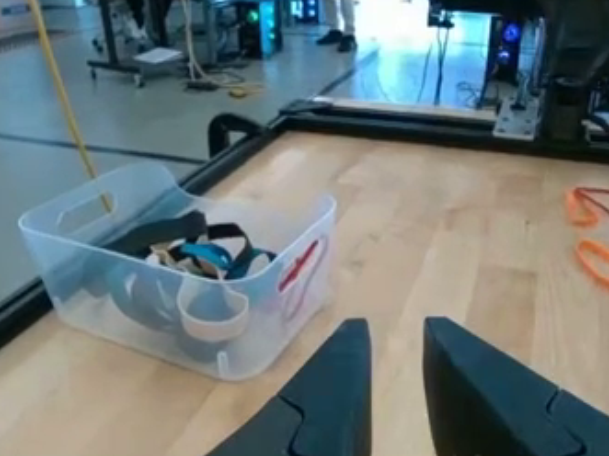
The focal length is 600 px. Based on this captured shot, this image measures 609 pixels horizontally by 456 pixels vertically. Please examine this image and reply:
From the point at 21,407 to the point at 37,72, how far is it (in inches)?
197.03

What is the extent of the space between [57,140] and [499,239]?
3273 millimetres

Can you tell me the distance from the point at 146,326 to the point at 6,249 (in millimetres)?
2153

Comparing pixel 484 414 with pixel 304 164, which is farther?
pixel 304 164

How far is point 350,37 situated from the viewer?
484.8cm

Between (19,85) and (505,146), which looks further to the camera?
(19,85)

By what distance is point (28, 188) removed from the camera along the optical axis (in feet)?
9.253

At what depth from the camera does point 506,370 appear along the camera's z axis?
7.9cm

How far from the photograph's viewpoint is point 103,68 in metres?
4.720

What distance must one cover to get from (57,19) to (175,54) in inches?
59.15

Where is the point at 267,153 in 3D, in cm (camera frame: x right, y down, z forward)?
(-4.5, -9.4, 75.5)

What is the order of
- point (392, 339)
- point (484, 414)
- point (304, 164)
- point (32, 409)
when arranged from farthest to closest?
point (304, 164), point (392, 339), point (32, 409), point (484, 414)

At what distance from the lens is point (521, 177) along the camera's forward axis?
660 mm

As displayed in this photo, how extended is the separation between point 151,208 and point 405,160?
0.338 meters

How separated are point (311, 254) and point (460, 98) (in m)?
3.101

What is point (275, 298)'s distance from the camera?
1.212 feet

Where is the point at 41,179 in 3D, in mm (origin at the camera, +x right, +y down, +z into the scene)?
(-1251, -233, 2910)

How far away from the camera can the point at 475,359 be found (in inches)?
3.31

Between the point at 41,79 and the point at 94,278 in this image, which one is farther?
the point at 41,79

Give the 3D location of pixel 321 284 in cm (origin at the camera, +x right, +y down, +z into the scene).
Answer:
(1.3, 4.2, 44.2)

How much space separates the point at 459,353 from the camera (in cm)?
8.6

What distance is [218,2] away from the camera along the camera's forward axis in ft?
15.232

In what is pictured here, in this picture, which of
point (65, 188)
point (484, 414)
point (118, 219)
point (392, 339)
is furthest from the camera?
point (65, 188)
